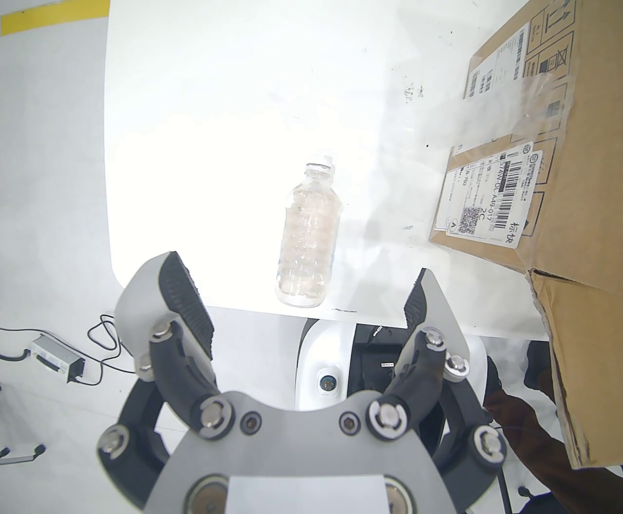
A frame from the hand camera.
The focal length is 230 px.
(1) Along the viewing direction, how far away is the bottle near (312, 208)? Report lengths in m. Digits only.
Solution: 0.263
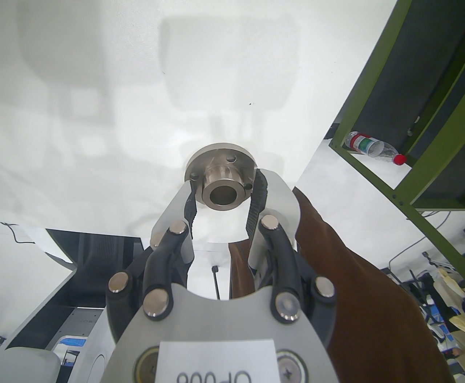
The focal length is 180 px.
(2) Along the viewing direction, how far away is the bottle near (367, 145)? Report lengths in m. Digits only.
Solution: 0.596
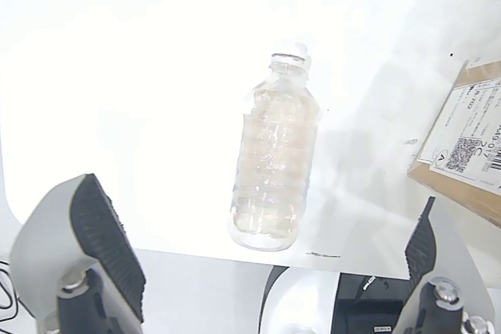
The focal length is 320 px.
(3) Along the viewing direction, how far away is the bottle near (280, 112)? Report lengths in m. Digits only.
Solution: 0.270
